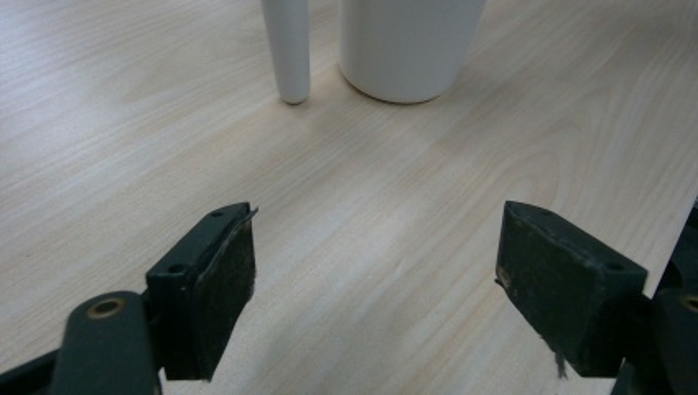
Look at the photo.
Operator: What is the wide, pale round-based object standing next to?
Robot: It is next to a thin, pale upright piece with a rounded end.
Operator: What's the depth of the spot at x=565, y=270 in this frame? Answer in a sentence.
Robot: From the look of it, the spot at x=565, y=270 is 0.071 metres from the camera.
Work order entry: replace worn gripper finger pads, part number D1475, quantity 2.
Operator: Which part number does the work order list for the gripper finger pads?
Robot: The work order lists part number D1475.
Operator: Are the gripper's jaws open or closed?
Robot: Open
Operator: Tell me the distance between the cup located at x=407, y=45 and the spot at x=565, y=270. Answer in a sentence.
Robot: The actual distance between the cup located at x=407, y=45 and the spot at x=565, y=270 is close to 0.134 metres.
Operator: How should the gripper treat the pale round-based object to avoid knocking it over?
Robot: Approach slowly and grip gently
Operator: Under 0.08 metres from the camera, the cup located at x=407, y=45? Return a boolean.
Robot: false
